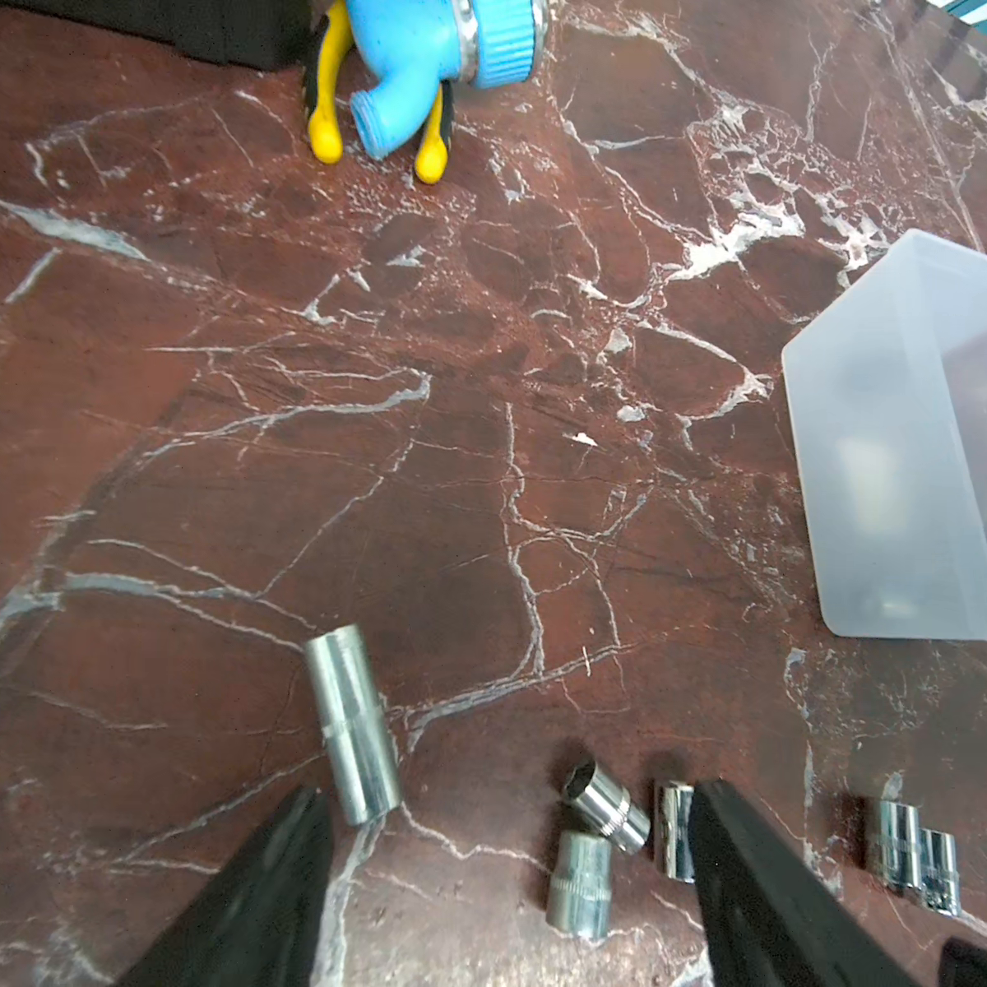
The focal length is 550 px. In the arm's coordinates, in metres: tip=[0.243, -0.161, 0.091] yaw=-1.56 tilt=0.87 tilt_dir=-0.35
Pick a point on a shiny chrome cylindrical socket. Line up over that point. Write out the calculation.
Shiny chrome cylindrical socket: at (359, 745)
Spot straight below the gripper: (405, 755)
Error right in the image: about -0.016 m
Error up in the image: about 0.004 m
Image right, in the arm's axes = (cos(yaw), sin(yaw)) = (cos(-1.56), sin(-1.56)) = (0.011, -1.000)
Image up, in the arm's axes = (-sin(yaw), cos(yaw)) = (1.000, 0.011)
Move = error right * image right + error up * image up = -0.016 * (0.011, -1.000) + 0.004 * (1.000, 0.011) = (0.004, 0.016) m
New position = tip + move = (0.243, -0.161) + (0.004, 0.016) = (0.247, -0.145) m
Length of the move = sqrt(0.004^2 + 0.016^2) = 0.016 m
Lined up before the move (within 0.02 m)? 0.016 < 0.02, so yes
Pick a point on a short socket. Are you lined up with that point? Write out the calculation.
Short socket: at (579, 882)
Spot straight below the gripper: (405, 755)
Error right in the image: about 0.050 m
Error up in the image: about -0.033 m
Image right, in the arm's axes = (cos(yaw), sin(yaw)) = (cos(-1.56), sin(-1.56)) = (0.011, -1.000)
Image up, in the arm's axes = (-sin(yaw), cos(yaw)) = (1.000, 0.011)
Move = error right * image right + error up * image up = 0.050 * (0.011, -1.000) + (-0.033) * (1.000, 0.011) = (-0.032, -0.050) m
New position = tip + move = (0.243, -0.161) + (-0.032, -0.050) = (0.211, -0.211) m
Length of the move = sqrt((-0.032)^2 + (-0.050)^2) = 0.059 m
Lined up (within 0.02 m)? 0.059 >= 0.02, so no
